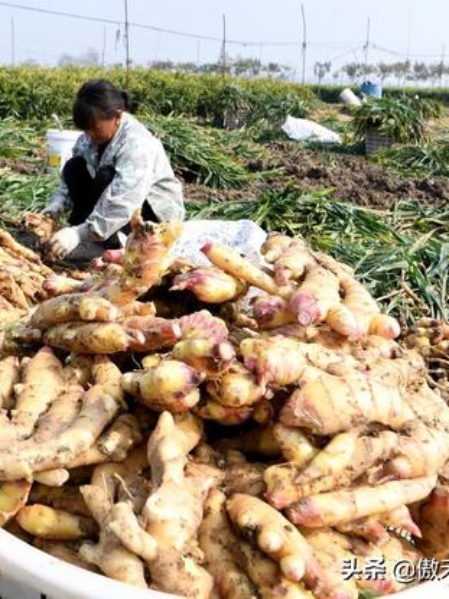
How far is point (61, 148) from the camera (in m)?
6.039
